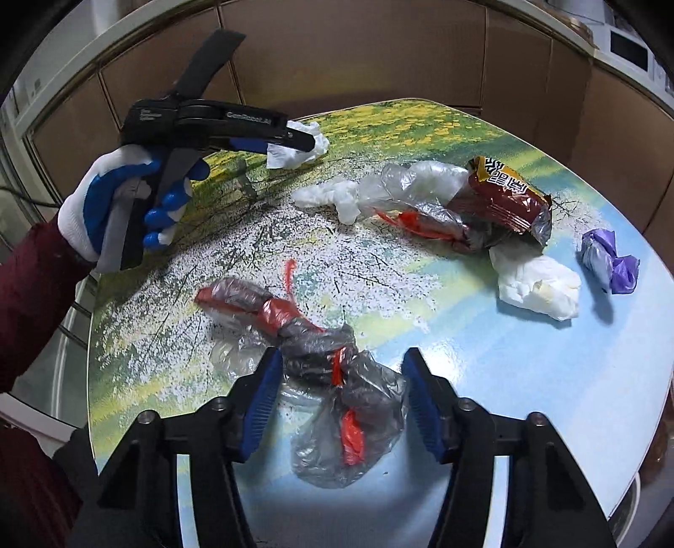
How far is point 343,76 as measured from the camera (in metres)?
0.373

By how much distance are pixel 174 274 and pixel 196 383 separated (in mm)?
103

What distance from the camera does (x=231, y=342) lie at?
0.145 m

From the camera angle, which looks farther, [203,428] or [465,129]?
[465,129]

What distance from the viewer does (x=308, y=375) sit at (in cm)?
12.0

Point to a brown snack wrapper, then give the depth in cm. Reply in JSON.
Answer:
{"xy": [505, 197], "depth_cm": 12.4}

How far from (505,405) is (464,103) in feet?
2.124

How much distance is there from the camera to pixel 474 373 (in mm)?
119

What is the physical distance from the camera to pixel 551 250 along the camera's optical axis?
0.518 ft

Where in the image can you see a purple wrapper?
[607,261]

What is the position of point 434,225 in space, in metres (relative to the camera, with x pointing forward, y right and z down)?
(0.157, 0.059, -0.040)

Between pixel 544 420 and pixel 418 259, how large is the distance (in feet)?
0.409

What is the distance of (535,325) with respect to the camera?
12.7 cm

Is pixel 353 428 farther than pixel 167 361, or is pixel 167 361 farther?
pixel 167 361

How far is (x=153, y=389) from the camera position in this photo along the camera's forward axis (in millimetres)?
128

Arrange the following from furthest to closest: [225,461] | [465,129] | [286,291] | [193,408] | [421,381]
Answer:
[465,129]
[286,291]
[193,408]
[421,381]
[225,461]

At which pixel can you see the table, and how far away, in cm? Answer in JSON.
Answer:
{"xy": [547, 379], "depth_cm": 10.7}

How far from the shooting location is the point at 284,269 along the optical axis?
173 mm

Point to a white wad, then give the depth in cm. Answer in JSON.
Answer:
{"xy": [535, 287], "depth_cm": 12.6}

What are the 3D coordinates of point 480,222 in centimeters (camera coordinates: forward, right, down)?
(14.5, 8.8, -4.1)

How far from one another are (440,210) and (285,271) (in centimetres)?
11.1
